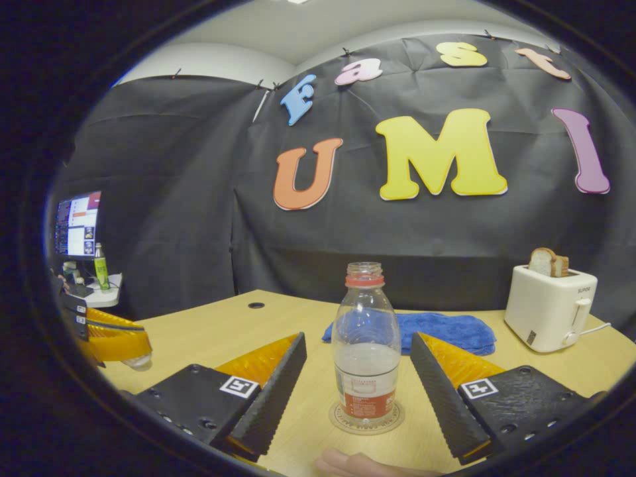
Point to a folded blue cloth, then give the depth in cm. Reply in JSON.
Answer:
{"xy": [446, 332], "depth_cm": 34.0}

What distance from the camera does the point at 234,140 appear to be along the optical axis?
50.28 inches

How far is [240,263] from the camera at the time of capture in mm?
1188

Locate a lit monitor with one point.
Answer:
[77, 223]

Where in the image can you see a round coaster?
(377, 428)

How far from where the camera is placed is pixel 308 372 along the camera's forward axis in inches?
11.79

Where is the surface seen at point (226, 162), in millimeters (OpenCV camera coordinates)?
(-627, -556, 1245)

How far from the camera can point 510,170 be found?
36.3cm

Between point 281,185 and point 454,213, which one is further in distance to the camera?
point 281,185

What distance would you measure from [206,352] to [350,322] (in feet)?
1.27

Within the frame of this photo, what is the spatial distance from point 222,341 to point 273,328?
0.472 feet

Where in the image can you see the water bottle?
(366, 345)

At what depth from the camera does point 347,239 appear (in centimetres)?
71.0

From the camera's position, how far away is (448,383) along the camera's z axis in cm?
6.0

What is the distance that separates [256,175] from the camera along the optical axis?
116.2 cm

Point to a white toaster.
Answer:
(549, 307)

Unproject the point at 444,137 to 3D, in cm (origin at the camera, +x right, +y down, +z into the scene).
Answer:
(35.6, -35.2, 49.2)

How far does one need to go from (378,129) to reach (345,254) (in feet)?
1.70

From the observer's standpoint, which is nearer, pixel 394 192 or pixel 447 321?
pixel 447 321

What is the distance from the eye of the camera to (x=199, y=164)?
1.13 meters

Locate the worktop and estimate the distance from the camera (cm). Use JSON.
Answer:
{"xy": [254, 328], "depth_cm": 49.1}

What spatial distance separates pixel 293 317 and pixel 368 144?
688 mm

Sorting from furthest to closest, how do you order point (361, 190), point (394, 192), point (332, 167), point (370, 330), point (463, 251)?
point (332, 167) > point (361, 190) > point (394, 192) > point (463, 251) > point (370, 330)
